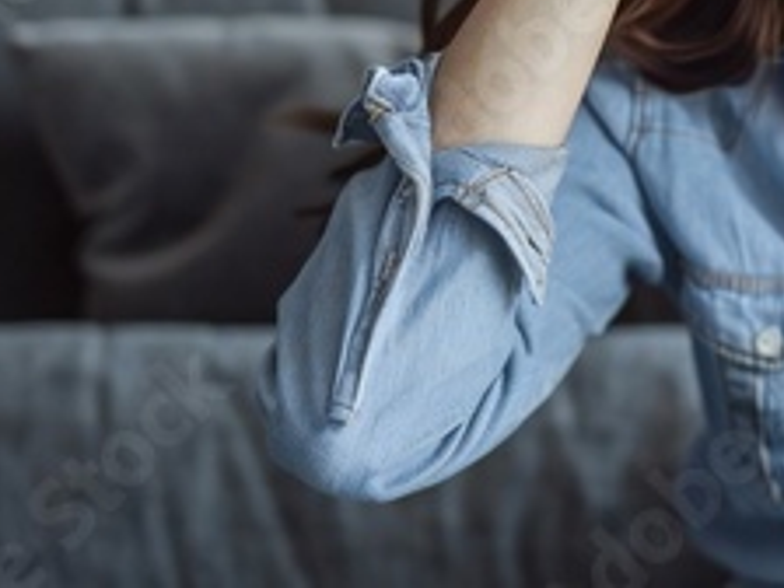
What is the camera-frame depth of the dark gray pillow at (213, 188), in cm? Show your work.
Opposite edges: (10, 42), (416, 42)
True size parallel to the image plane ≈ 26.4 cm
Apparent size = 416 - 10 = 406 px
Focal length ≈ 2510 px
Depth = focal length × true size / apparent size = 2510 × 26.4 / 406 = 163.2 cm
